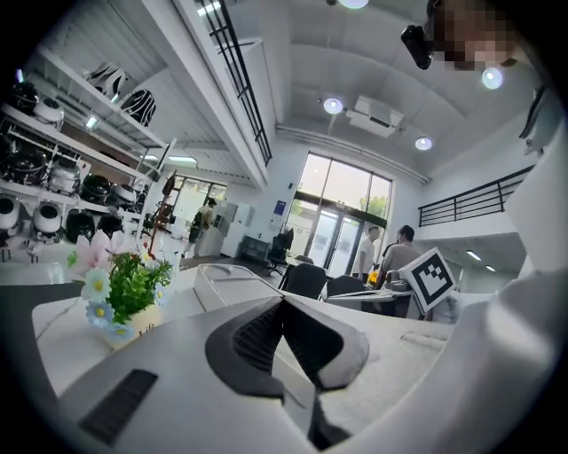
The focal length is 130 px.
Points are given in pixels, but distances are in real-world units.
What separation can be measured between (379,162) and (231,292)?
19.177ft

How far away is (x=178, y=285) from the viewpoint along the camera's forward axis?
13.72 inches

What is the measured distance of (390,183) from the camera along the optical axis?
164.46 inches

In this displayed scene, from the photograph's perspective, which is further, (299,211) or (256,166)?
(299,211)

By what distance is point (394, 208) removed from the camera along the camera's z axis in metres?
3.875

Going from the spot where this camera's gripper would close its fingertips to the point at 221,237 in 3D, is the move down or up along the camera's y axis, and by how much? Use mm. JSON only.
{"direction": "down", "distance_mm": 217}

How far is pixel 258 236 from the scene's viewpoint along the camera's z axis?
4.050 metres

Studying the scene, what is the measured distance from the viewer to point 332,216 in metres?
4.225

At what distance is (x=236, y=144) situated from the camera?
2111mm

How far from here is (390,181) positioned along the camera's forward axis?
13.776 ft

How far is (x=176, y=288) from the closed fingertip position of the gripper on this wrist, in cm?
42.5

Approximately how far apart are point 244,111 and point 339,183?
3550 mm

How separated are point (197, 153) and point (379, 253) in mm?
6443

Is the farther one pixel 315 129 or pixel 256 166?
pixel 315 129

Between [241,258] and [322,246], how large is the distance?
8.299 ft

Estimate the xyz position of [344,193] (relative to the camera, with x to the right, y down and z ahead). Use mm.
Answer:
(2085, -1162, 4233)

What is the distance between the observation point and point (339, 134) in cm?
386.7

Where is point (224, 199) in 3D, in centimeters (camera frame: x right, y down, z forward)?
(-197.2, -93.7, 421.4)

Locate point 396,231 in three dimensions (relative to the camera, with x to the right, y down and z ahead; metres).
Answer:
(3.866, 0.135, 3.791)

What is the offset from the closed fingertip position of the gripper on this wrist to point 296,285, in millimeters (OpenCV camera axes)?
(140, 569, 1274)

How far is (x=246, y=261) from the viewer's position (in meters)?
3.704

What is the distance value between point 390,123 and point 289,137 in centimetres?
325.2

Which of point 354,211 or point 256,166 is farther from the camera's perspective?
point 354,211

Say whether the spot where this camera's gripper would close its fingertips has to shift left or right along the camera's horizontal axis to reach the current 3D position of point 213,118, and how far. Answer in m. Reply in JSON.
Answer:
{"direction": "left", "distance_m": 1.002}

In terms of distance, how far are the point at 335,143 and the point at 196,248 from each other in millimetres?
5335
